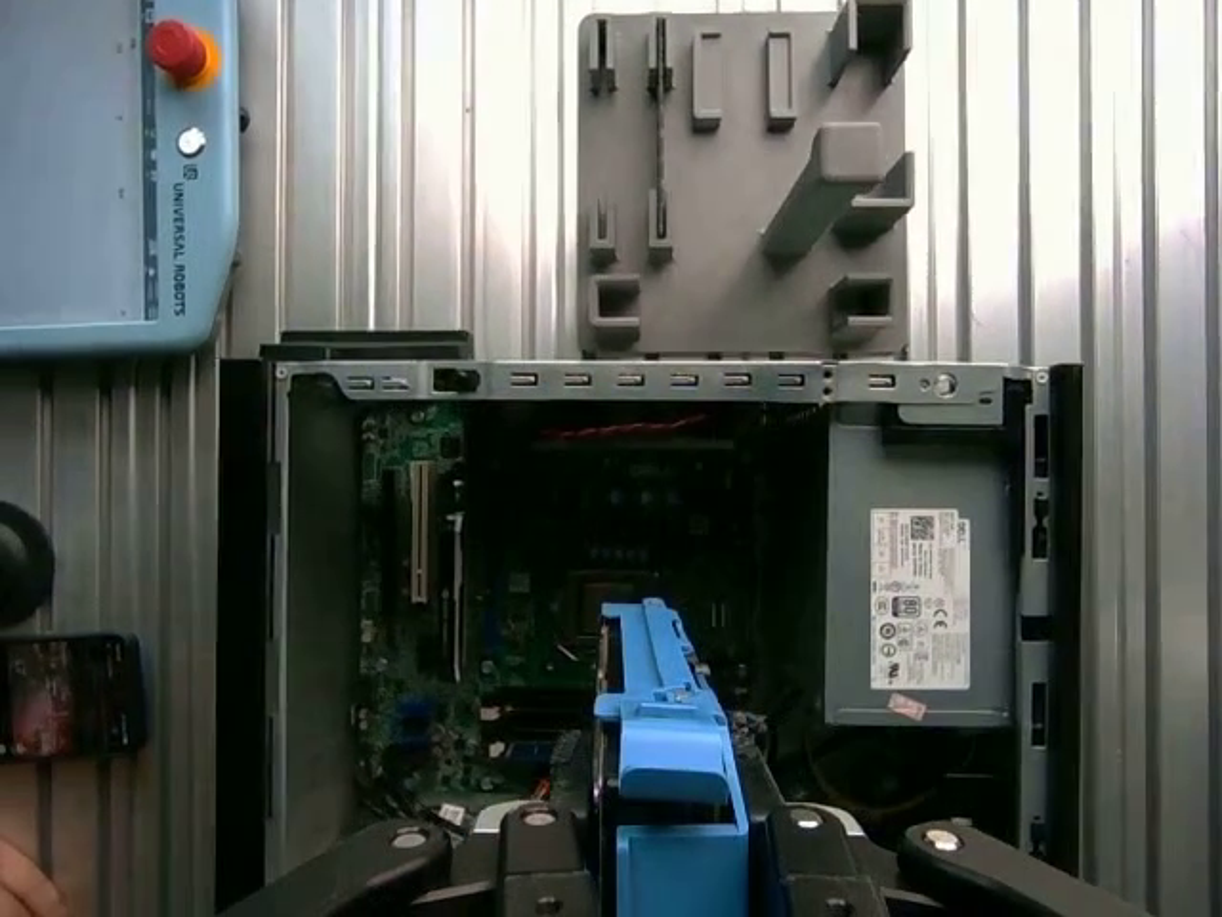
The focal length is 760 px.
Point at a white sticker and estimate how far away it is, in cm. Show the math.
Pixel: (917, 575)
Edges: (919, 509), (919, 688)
Apparent size = 688 - 509 = 179 px
True size ≈ 7.7 cm
Distance from the camera = focal length × true size / apparent size = 760 × 7.7 / 179 = 32.7 cm
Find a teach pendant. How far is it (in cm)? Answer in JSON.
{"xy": [115, 172], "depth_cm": 45.6}
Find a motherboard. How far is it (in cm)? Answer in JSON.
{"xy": [556, 612], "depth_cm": 46.6}
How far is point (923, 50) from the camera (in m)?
0.479
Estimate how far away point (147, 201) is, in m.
0.452
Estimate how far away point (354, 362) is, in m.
0.314
